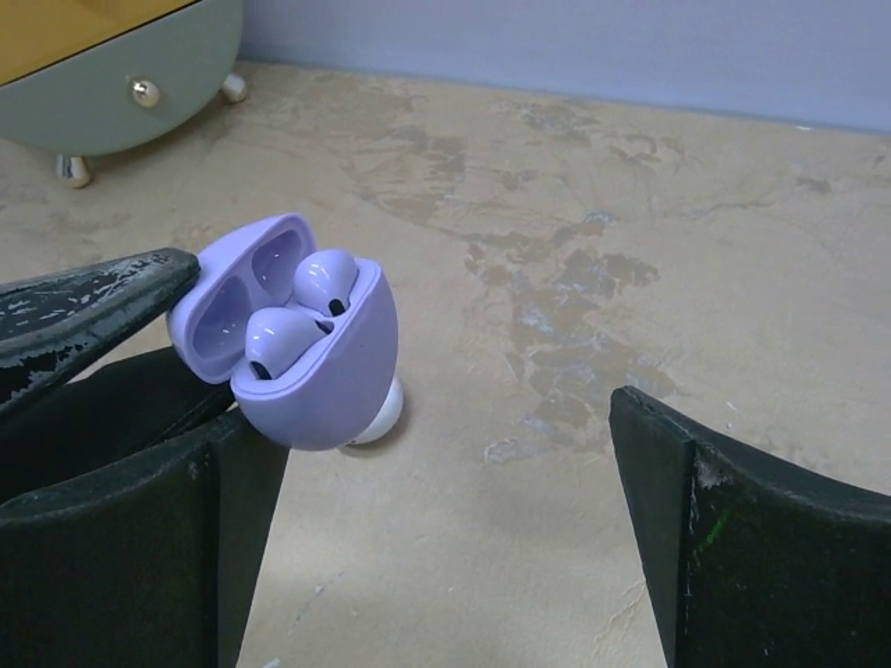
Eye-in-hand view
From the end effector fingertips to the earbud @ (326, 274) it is 5.0 centimetres.
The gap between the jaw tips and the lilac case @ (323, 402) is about 4.4 centimetres.
